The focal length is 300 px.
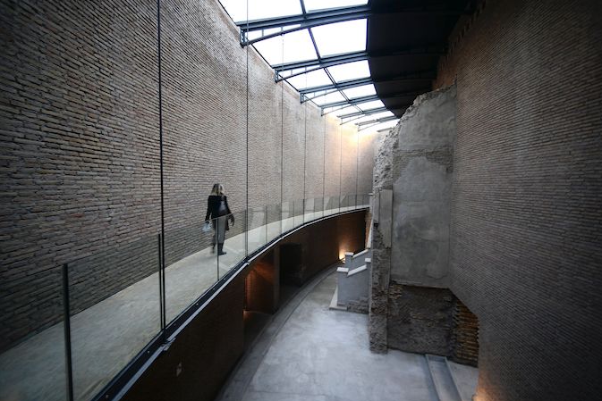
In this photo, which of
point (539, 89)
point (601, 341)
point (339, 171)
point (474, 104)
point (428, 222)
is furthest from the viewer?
point (339, 171)

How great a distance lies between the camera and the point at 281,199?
14066 mm

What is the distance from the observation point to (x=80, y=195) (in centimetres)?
456

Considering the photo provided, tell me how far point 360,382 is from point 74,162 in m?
8.32

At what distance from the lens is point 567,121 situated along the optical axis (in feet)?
14.0

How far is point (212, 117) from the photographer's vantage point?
8.64m

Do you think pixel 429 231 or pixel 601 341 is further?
pixel 429 231

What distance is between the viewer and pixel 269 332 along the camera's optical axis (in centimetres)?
1064

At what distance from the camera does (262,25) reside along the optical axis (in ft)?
30.7

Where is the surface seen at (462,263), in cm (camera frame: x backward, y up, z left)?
(-766, -160, -411)

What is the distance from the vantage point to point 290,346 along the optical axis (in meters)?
9.78

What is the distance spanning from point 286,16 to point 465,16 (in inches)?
199

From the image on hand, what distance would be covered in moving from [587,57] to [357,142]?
63.5ft

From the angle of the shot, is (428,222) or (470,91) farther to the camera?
(428,222)

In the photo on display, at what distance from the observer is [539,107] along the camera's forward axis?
4828mm

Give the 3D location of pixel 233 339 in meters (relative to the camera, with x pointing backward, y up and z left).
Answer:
(-8.46, -4.00, 1.96)

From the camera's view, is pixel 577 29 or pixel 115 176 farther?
pixel 115 176

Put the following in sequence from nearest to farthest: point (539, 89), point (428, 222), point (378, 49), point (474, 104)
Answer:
1. point (539, 89)
2. point (474, 104)
3. point (428, 222)
4. point (378, 49)

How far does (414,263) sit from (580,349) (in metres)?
5.07

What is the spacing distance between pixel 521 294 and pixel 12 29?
8.35 metres

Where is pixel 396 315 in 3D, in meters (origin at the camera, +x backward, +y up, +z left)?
(-9.52, -3.69, -3.05)

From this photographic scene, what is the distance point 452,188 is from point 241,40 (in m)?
8.08

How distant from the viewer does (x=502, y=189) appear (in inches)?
231
